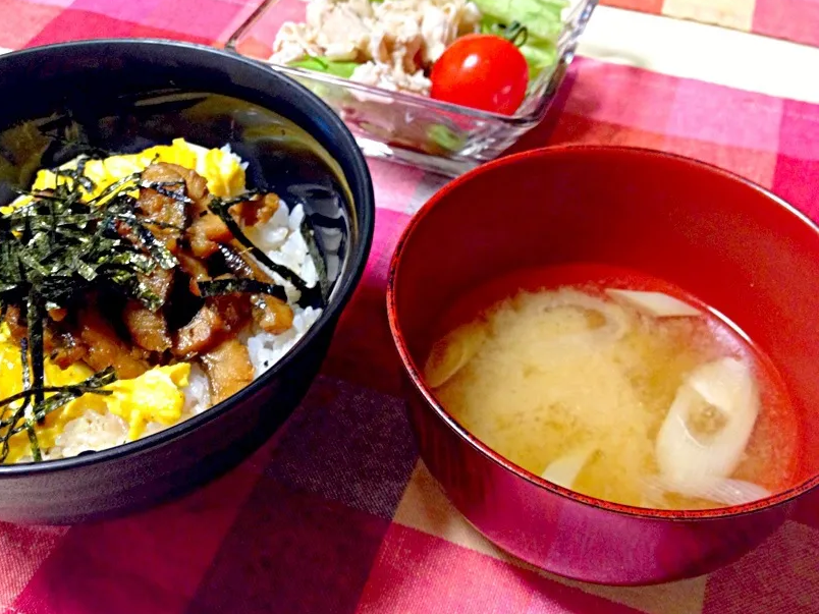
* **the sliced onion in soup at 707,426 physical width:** 0.021 m
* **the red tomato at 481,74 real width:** 0.031 m
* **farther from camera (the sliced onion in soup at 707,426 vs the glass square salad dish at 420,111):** The glass square salad dish
